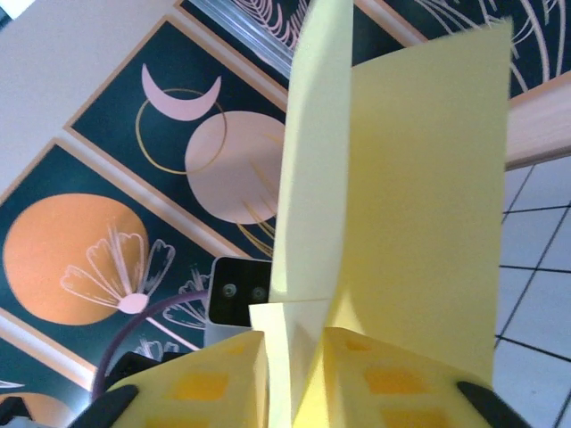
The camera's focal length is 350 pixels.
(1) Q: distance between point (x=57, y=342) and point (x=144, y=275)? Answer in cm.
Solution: roughly 20.0 centimetres
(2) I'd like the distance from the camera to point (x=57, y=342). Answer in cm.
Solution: roughly 66.6 centimetres
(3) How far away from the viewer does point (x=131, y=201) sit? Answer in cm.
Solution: roughly 70.7 centimetres
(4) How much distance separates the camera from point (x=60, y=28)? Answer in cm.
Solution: roughly 71.9 centimetres
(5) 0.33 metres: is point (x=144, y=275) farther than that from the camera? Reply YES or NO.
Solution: YES
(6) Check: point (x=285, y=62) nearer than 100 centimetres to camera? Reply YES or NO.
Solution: YES
